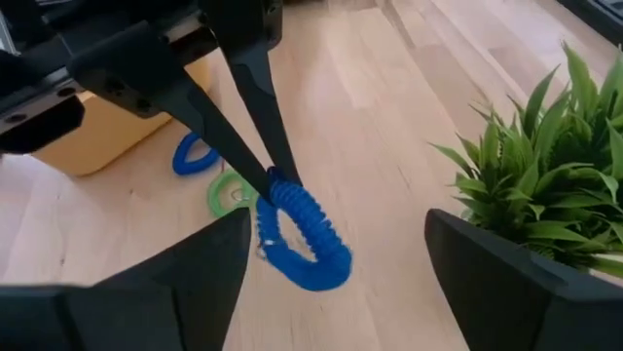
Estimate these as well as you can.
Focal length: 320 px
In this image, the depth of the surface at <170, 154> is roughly 13 in.
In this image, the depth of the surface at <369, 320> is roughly 9 in.
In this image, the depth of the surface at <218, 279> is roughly 3 in.
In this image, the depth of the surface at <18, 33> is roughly 16 in.
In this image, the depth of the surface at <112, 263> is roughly 10 in.
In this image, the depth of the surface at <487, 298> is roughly 3 in.
